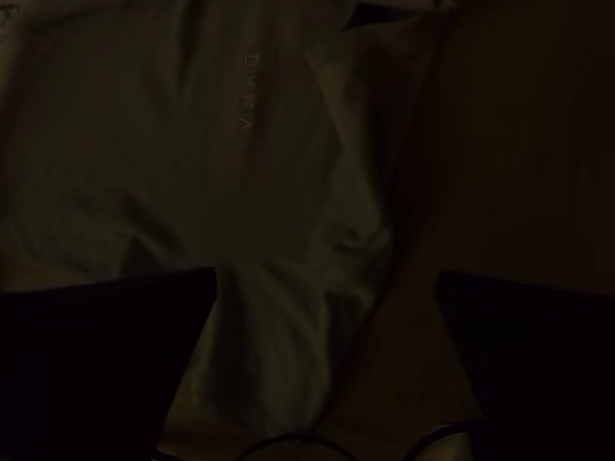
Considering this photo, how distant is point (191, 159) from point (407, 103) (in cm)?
16.2

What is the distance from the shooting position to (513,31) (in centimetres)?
19.2

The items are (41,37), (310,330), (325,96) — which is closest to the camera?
(325,96)

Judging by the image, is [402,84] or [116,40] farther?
[116,40]

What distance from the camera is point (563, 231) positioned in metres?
0.202

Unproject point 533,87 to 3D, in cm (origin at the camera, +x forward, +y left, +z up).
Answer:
(19.5, -15.3, 9.3)

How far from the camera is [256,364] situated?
0.868ft

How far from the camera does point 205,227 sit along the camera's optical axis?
263 millimetres

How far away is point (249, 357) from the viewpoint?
26.5cm

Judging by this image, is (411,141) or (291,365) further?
(291,365)

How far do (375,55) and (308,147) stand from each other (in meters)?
0.076

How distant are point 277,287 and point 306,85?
142mm

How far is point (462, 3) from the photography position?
0.197 meters

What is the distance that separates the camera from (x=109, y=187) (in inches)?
11.13

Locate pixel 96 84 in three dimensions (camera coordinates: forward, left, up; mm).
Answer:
(277, 201, 130)

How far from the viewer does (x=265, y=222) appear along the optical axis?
0.824 feet

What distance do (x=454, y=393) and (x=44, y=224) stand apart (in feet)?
1.366

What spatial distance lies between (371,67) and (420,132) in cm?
5.3

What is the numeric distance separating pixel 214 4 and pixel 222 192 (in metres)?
0.152

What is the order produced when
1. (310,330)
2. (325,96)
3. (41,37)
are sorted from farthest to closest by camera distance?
(41,37), (310,330), (325,96)

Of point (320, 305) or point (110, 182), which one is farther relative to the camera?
point (110, 182)

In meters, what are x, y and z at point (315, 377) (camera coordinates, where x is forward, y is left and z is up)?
(0.247, -0.005, -0.108)

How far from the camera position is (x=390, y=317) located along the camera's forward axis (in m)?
0.239
